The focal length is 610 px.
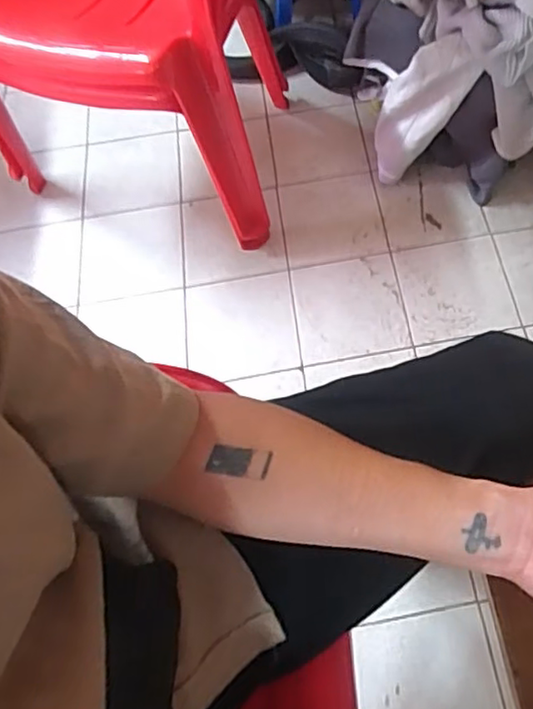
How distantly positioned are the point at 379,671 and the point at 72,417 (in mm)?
714

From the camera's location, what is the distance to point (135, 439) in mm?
384

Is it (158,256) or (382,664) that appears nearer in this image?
(382,664)

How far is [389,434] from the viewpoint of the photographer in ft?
1.513

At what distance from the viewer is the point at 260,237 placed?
1.106 metres

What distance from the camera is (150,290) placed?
1174mm

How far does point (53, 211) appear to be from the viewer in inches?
48.68

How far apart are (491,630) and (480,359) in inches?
21.40

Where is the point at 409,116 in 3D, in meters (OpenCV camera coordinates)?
(0.260, -0.436, 1.021)

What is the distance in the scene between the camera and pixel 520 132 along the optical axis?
0.973 meters

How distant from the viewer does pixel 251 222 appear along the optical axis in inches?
41.78

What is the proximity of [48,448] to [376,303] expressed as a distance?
2.673 feet

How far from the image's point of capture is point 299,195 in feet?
3.836

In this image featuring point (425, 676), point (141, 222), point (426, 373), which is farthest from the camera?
point (141, 222)

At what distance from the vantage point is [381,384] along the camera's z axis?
0.506m

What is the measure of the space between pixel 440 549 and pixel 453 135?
83.1cm

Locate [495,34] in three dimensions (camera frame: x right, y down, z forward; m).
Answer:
(0.368, -0.517, 0.866)

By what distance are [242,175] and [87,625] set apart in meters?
0.741

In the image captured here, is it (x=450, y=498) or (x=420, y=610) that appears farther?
(x=420, y=610)

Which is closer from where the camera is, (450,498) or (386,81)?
(450,498)

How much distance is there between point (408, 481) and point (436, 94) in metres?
0.776

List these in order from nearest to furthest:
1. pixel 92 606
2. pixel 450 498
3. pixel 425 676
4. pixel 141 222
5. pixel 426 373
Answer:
pixel 92 606 < pixel 450 498 < pixel 426 373 < pixel 425 676 < pixel 141 222

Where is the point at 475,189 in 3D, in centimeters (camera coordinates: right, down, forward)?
(41.3, -32.7, 110.8)
